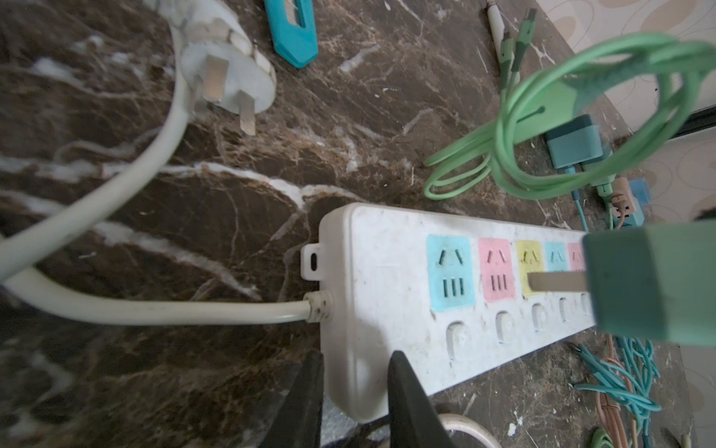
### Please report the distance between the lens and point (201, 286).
9.6 centimetres.

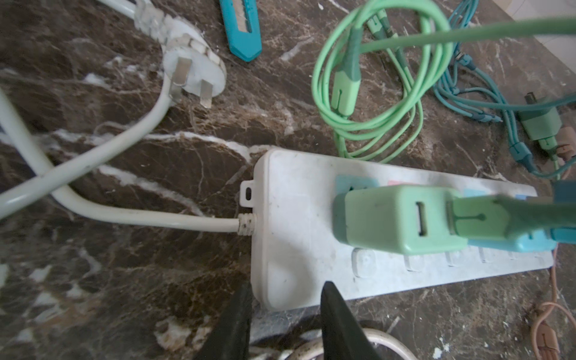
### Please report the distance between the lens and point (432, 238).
7.8 centimetres.

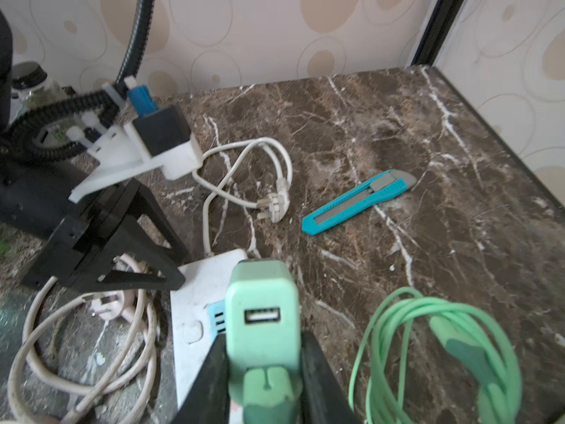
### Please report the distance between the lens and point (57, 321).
22.9 centimetres.

